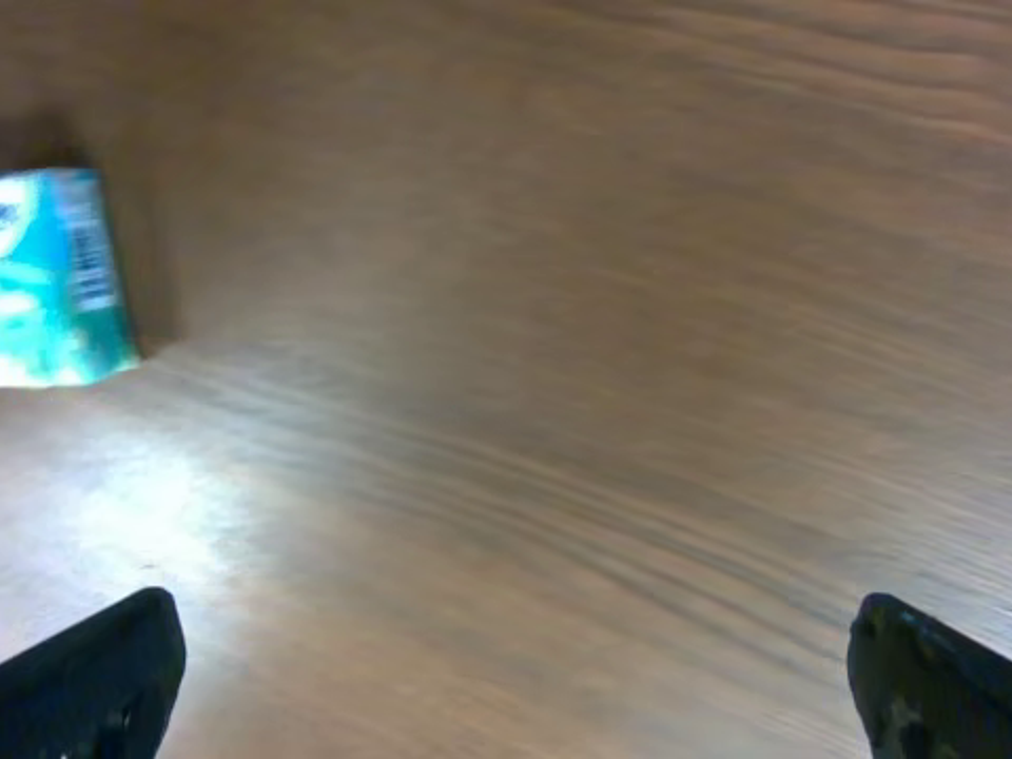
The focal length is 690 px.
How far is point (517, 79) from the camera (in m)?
0.202
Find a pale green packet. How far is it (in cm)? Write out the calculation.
Position in the image: (15, 222)
Edges: (6, 176), (52, 384)
Size in pixels = √((52 - 6)² + (384 - 176)²) = 213 px
True size ≈ 7.4 cm
Distance = focal length · true size / size in pixels = 690 · 7.4 / 213 = 24.0 cm
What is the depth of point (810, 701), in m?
0.222
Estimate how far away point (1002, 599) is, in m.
0.197
